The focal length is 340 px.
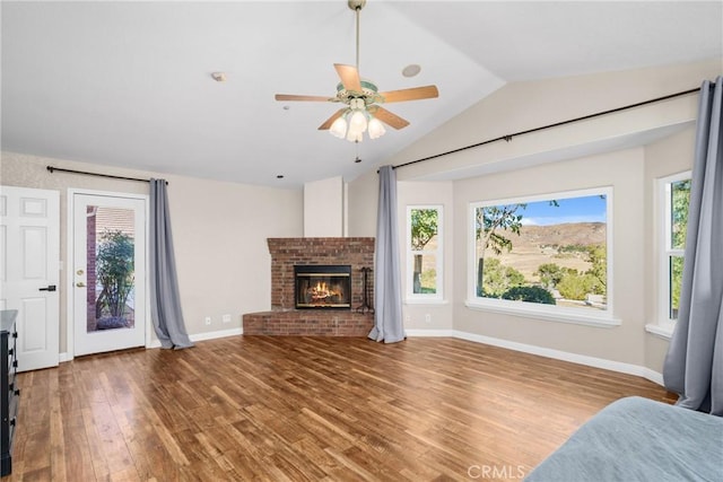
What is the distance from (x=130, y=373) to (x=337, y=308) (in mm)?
2967

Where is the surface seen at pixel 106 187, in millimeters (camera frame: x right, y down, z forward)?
(-3368, -702, 4551)

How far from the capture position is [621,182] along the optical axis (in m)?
3.78

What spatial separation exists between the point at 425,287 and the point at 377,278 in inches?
31.2

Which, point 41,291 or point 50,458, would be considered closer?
point 50,458

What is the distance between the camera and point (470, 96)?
4234 millimetres

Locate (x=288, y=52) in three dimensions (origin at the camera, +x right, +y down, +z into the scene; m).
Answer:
(-0.63, -1.62, 2.96)

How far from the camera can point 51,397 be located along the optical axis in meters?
3.17

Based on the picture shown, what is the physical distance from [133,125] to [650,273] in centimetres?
563

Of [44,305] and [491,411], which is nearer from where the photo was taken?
[491,411]

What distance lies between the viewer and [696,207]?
2801 millimetres

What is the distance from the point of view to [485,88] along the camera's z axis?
413 cm

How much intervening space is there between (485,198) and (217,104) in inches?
143

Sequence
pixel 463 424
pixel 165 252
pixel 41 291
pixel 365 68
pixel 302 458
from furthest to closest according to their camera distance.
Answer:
pixel 165 252 > pixel 41 291 > pixel 365 68 > pixel 463 424 > pixel 302 458

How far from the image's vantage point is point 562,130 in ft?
12.0

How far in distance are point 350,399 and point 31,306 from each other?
380cm

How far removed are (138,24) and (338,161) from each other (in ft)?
10.4

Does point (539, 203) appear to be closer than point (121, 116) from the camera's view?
No

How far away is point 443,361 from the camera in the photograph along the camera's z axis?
13.5 feet

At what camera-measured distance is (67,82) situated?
9.55 feet

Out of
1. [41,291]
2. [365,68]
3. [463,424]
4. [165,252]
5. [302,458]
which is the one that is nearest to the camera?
[302,458]

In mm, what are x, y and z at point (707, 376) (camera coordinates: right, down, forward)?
(2682, 1050, 2666)

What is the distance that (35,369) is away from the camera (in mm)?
3908
